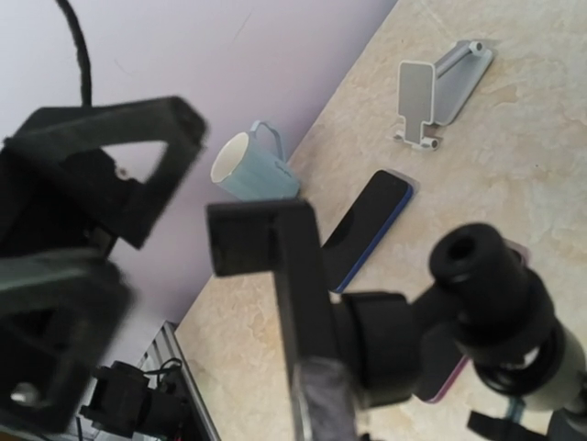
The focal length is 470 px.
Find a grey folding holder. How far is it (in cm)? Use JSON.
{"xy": [438, 91], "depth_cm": 53.0}
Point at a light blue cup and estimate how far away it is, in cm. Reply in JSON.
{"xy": [248, 170], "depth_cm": 61.0}
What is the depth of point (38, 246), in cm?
16.8
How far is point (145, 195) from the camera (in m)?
0.175
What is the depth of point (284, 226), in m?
0.102
